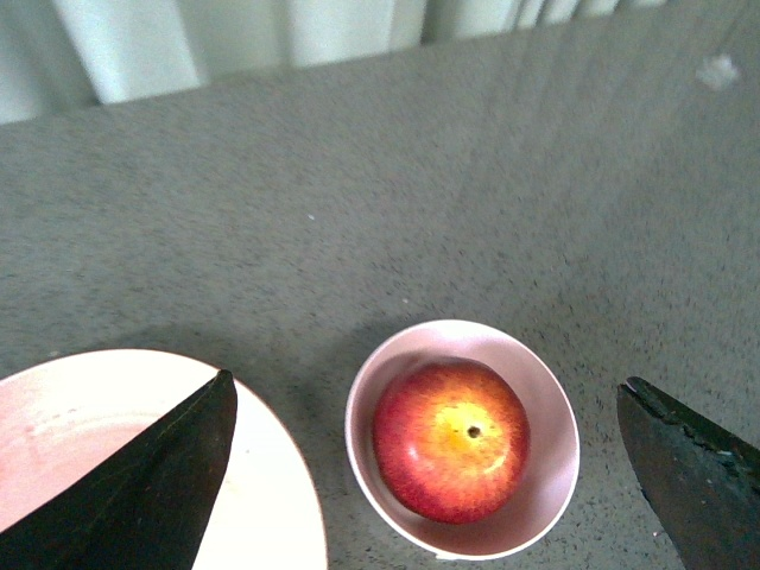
Which is nearer to the fingertips of the gripper, the apple @ (450,439) or the plate @ (261,511)?

the apple

how much further forward from fingertips to the bowl @ (549,491)
(in cm)

7.2 cm

The bowl @ (549,491): does the gripper go up or down in its camera picture to point straight at it?

down

Does reaching the bowl @ (549,491) mean moving the hand left or right?

right

